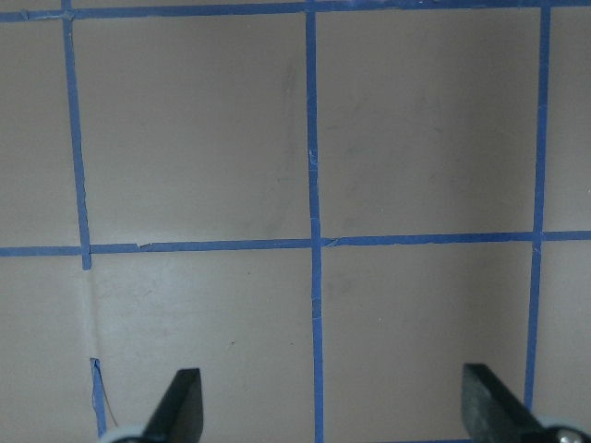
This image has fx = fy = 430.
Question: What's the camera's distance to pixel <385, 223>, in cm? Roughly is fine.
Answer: The camera is 46 cm from pixel <385, 223>.

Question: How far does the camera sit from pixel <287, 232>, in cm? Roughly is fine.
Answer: The camera is 46 cm from pixel <287, 232>.

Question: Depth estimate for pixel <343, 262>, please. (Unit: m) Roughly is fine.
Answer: I'd estimate 0.46 m.

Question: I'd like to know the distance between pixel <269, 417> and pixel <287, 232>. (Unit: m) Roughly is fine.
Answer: 0.21 m or so.

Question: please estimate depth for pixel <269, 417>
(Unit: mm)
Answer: Estimated at 488 mm.

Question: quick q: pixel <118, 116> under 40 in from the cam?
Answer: Yes.

